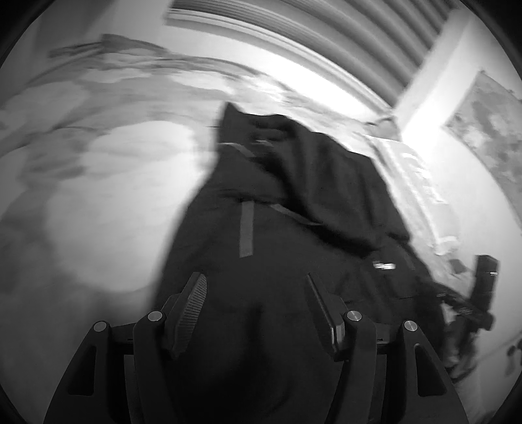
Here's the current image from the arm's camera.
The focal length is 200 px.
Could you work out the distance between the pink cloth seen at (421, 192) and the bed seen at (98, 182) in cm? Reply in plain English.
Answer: Measured in 3D, the distance from the pink cloth seen at (421, 192) to the bed seen at (98, 182) is 103.1 cm.
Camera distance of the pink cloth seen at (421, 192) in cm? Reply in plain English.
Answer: The camera sees the pink cloth seen at (421, 192) at a depth of 66.1 cm.
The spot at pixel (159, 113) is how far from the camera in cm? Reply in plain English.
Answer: The z-distance from the camera to the spot at pixel (159, 113) is 32.5 cm.
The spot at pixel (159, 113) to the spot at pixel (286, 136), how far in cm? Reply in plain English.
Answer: A straight line from the spot at pixel (159, 113) to the spot at pixel (286, 136) would be 25.6 cm long.
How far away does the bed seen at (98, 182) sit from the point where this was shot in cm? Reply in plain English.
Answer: The estimated depth of the bed seen at (98, 182) from the camera is 18.1 cm.
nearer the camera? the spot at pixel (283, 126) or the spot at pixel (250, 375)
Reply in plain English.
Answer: Of the two, the spot at pixel (283, 126) and the spot at pixel (250, 375), the one nearest the camera is the spot at pixel (250, 375).
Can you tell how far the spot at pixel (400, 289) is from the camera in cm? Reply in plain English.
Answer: The camera is separated from the spot at pixel (400, 289) by 27.9 cm.
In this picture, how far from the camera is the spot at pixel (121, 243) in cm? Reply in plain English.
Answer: The spot at pixel (121, 243) lies at roughly 15.7 cm from the camera.
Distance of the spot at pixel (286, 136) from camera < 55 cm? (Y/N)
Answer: Y
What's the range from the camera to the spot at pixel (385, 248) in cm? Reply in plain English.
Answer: The estimated depth of the spot at pixel (385, 248) from the camera is 33.3 cm.
